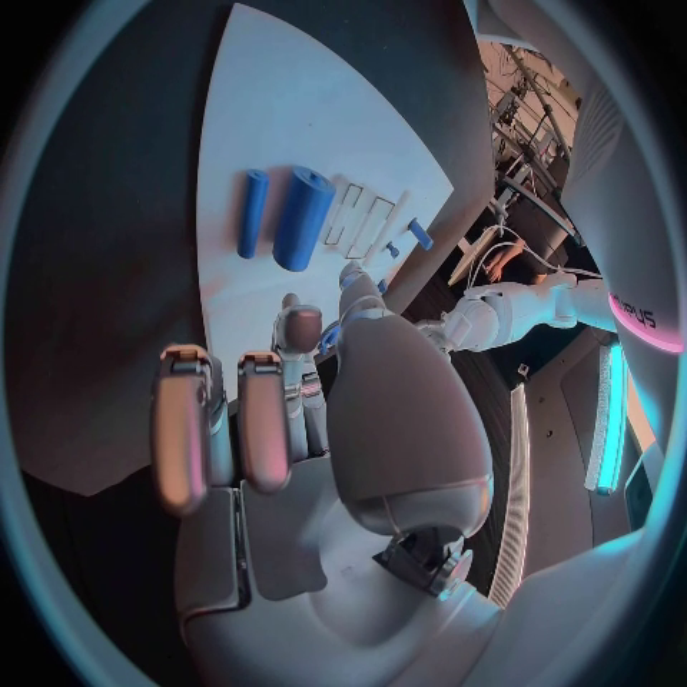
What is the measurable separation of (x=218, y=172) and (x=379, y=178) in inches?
6.04

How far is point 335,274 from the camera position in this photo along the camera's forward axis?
25.6 cm

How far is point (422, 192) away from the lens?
0.234m

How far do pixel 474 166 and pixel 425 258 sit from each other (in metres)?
0.236

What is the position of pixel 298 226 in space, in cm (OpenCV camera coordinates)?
(-2.8, -6.5, 12.3)

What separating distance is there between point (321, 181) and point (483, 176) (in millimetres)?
475

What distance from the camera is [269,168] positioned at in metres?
0.102

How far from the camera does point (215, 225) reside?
0.345ft

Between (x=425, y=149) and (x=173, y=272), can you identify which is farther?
(x=425, y=149)

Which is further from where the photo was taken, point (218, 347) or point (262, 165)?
point (218, 347)

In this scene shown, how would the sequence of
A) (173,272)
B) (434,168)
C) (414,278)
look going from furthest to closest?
(414,278), (434,168), (173,272)

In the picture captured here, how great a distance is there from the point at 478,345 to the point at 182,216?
0.462m

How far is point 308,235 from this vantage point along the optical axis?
0.425 feet

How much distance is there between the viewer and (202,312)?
0.486ft

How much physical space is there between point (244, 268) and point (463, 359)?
6.680 feet

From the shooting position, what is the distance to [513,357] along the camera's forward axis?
201.5 centimetres

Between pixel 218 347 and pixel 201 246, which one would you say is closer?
pixel 201 246

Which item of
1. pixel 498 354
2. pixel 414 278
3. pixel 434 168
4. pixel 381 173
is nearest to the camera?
pixel 381 173

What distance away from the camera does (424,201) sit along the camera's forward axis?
0.830 feet

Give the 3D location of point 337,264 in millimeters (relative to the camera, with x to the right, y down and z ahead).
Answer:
(-2, -81, 239)

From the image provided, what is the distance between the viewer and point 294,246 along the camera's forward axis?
0.440 ft

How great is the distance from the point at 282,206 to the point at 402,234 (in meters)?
0.214

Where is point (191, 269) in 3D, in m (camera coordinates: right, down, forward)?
(-0.110, -0.044, 0.116)
